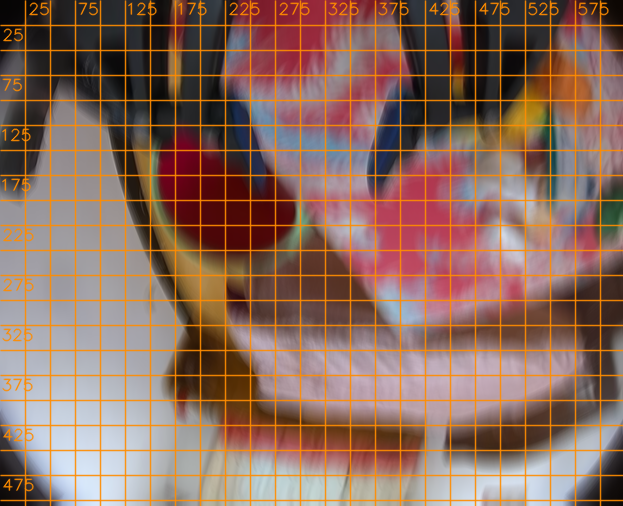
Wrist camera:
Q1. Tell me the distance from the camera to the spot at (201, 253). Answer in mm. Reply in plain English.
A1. Roughly 364 millimeters from the viewpoint.

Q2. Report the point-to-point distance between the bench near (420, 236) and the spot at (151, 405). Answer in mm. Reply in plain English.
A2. Straight line: 2365 millimeters.

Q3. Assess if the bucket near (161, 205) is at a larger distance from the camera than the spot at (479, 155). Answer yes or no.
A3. Yes

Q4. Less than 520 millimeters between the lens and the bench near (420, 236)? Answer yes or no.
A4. Yes

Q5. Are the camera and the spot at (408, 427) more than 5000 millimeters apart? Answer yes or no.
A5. No

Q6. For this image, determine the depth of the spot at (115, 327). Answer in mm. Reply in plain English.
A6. Around 990 millimeters.

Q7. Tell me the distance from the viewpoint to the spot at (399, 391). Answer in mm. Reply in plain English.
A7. The camera is 944 millimeters from the spot at (399, 391).

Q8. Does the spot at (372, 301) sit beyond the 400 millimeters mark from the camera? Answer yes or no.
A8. Yes

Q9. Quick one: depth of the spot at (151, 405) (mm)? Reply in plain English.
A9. 1384 millimeters or so.

